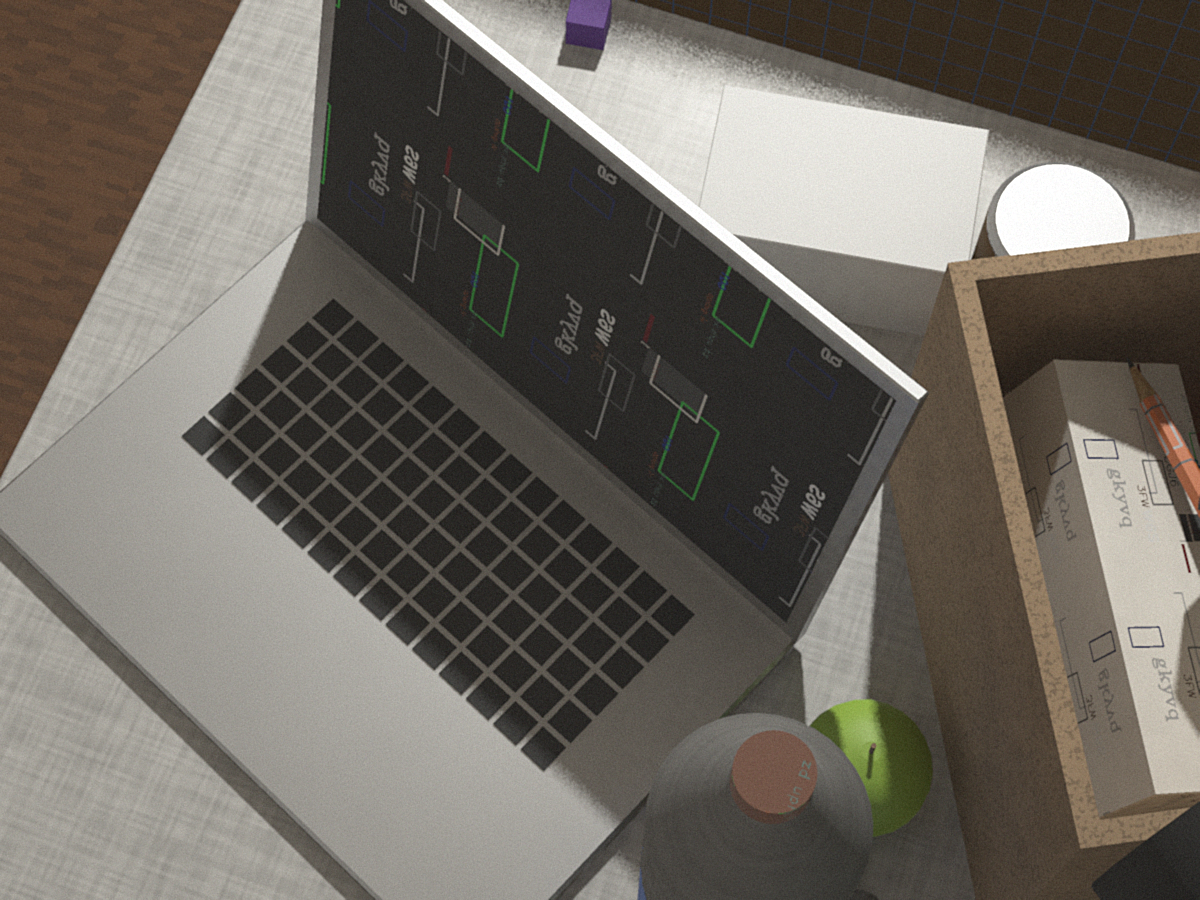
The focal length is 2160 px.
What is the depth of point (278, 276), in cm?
117.3
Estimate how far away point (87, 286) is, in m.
2.174
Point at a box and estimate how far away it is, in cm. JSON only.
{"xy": [846, 200], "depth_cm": 112.2}
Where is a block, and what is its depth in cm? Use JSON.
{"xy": [588, 23], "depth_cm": 122.5}
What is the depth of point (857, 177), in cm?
112.7
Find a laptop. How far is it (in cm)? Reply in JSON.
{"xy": [469, 477], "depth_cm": 112.6}
